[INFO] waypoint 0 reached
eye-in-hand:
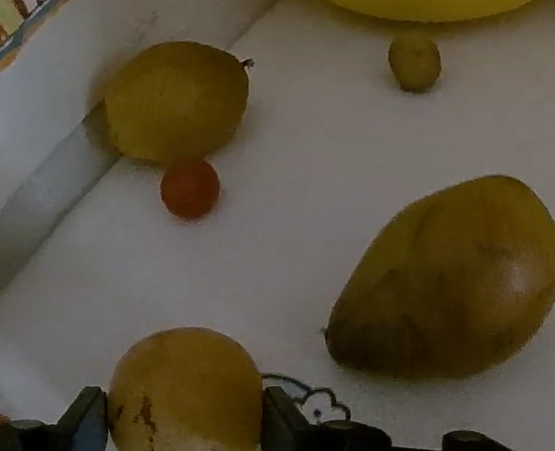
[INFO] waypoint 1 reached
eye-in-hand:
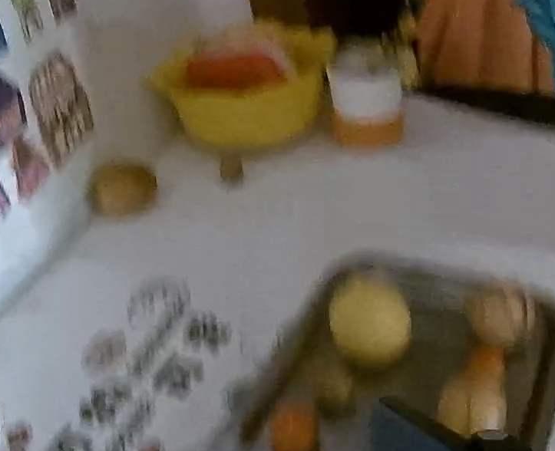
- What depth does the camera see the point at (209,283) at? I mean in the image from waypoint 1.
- 50.1cm.
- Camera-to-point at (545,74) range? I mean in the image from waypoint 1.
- 88.1cm.
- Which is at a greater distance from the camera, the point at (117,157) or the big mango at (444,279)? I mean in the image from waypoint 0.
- The point at (117,157).
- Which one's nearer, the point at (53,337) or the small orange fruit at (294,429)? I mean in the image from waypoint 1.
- The small orange fruit at (294,429).
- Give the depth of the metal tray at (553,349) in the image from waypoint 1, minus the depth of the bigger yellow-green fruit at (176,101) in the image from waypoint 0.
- 14.1cm.
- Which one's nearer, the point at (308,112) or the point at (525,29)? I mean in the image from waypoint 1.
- The point at (308,112).
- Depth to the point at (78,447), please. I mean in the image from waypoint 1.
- 37.1cm.
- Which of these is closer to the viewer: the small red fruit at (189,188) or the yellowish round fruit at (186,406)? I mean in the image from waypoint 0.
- The yellowish round fruit.
